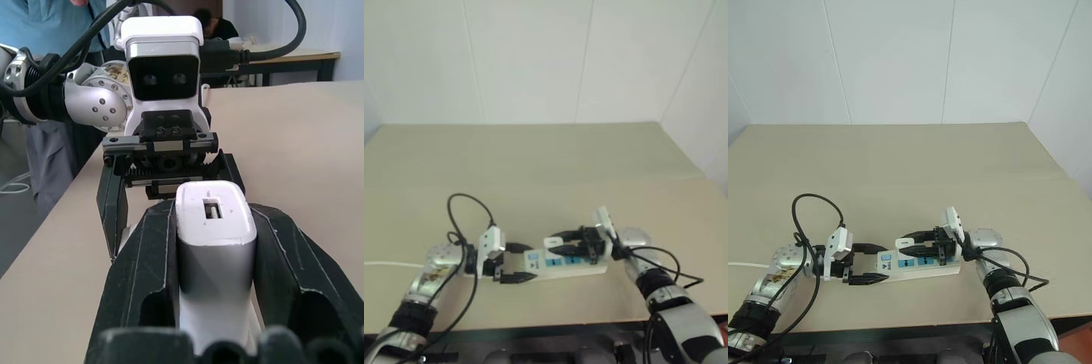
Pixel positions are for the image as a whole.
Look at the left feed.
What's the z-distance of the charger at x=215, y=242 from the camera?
7.6 centimeters
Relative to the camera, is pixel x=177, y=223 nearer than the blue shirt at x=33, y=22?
yes
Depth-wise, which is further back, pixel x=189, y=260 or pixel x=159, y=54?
pixel x=159, y=54
